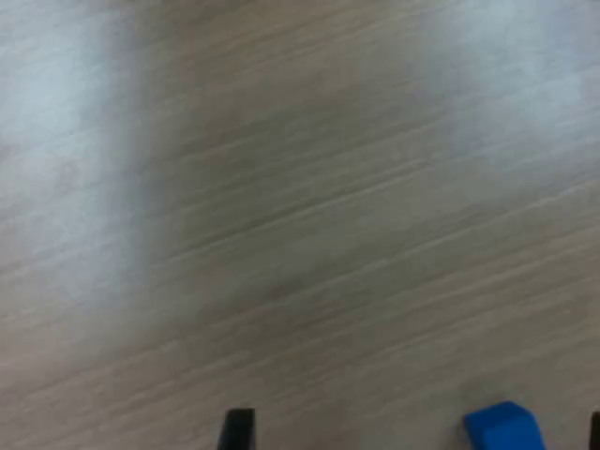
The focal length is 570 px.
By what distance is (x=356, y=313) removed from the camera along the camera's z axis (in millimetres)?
281

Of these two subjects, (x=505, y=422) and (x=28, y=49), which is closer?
(x=505, y=422)

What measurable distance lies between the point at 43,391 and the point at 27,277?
5.4cm

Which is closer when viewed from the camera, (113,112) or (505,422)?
(505,422)

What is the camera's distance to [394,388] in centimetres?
27.9

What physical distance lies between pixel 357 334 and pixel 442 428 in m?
0.061

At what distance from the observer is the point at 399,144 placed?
289mm

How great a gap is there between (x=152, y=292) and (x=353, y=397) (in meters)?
0.109

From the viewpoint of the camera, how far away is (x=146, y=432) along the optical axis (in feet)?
0.885

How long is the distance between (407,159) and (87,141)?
15.7 centimetres

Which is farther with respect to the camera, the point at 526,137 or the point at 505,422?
the point at 526,137

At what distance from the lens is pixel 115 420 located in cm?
26.9

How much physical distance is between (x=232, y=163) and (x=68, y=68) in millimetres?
91

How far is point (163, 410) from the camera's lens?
0.890 feet

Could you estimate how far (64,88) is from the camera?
0.280 metres

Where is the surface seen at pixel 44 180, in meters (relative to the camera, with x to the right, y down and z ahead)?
(-0.121, -0.022, 0.276)

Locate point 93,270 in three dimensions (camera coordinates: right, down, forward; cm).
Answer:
(-9.8, 2.1, 27.4)

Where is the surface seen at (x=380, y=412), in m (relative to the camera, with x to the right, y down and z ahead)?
(0.039, 0.090, 0.278)

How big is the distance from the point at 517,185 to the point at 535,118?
0.117 feet

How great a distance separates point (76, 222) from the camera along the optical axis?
0.902ft

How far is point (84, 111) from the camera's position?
0.279 m
